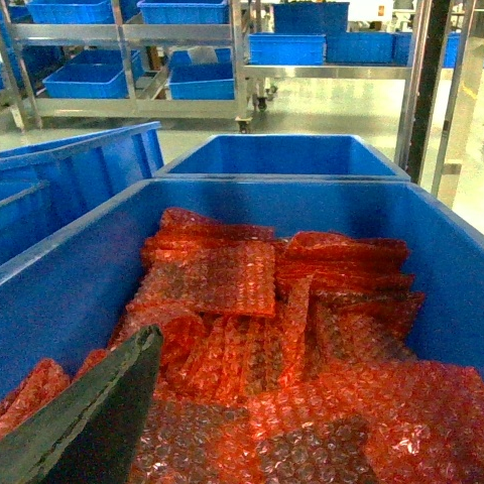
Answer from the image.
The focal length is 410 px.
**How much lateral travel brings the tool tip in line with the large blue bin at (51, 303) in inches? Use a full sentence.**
The left-right offset of the large blue bin at (51, 303) with respect to the end effector is 7.2 inches to the left.

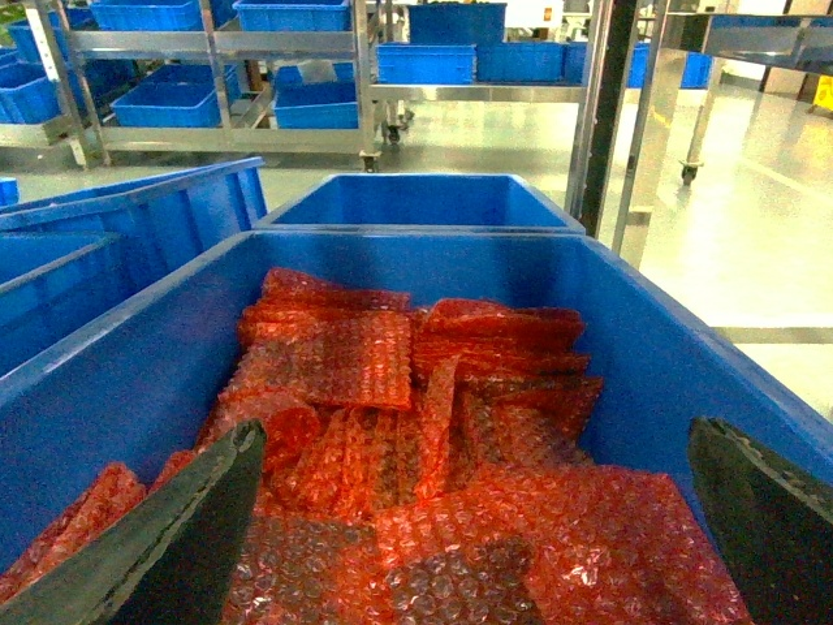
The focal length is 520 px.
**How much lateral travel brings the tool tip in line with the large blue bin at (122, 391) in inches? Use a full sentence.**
The left-right offset of the large blue bin at (122, 391) with respect to the end effector is 7.3 inches to the left.

